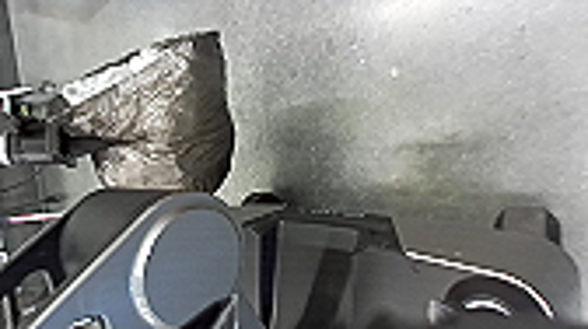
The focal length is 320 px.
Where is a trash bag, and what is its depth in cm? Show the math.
Location: (148, 103)
Endpoints: (77, 131), (225, 109)
Span in pixels = √((225 − 77)² + (131 − 109)²) = 150 px
Real span ≈ 25.4 cm
Depth = focal length × real span ÷ span in pixels = 320 × 25.4 ÷ 150 = 54.2 cm
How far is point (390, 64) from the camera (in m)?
0.65
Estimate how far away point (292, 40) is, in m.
0.79
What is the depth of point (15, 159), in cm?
51.8
